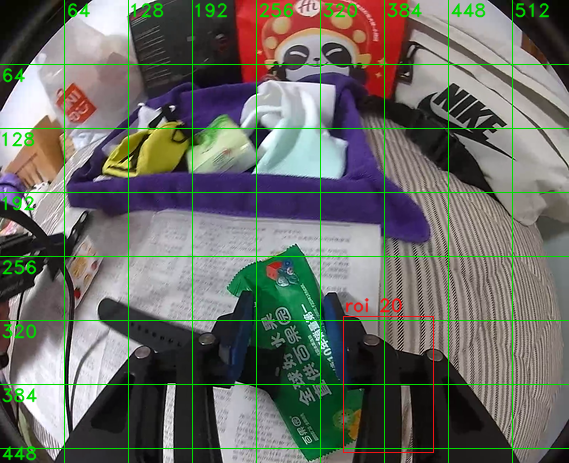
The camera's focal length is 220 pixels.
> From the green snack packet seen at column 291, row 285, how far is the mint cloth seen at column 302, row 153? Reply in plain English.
The actual distance between the green snack packet seen at column 291, row 285 and the mint cloth seen at column 302, row 153 is close to 4.1 inches.
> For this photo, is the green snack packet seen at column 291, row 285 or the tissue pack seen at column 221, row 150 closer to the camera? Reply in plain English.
Measured from the camera, the closer of the green snack packet seen at column 291, row 285 and the tissue pack seen at column 221, row 150 is the green snack packet.
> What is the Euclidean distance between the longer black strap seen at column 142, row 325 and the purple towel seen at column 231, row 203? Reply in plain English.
The real-world distance between the longer black strap seen at column 142, row 325 and the purple towel seen at column 231, row 203 is approximately 4.0 inches.
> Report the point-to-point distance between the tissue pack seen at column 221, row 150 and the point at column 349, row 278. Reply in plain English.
The tissue pack seen at column 221, row 150 and the point at column 349, row 278 sit about 5.3 inches from each other.
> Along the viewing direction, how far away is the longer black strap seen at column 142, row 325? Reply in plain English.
Seen from the camera, the longer black strap seen at column 142, row 325 lies at a depth of 4.2 inches.
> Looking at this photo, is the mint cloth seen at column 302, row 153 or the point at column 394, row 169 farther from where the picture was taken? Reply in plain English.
When the mint cloth seen at column 302, row 153 and the point at column 394, row 169 are compared by camera distance, the farther is the point at column 394, row 169.
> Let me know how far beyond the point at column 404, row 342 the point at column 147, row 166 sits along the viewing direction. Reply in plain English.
In this image, the point at column 147, row 166 is behind the point at column 404, row 342 by roughly 1.5 inches.
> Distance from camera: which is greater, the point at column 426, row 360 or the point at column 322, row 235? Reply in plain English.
Of the point at column 426, row 360 and the point at column 322, row 235, the one with the larger depth is the point at column 322, row 235.
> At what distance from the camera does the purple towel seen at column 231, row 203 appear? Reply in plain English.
The range from the camera to the purple towel seen at column 231, row 203 is 5.8 inches.
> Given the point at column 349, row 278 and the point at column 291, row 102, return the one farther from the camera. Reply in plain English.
For the point at column 349, row 278 versus the point at column 291, row 102, the deeper object is the point at column 291, row 102.
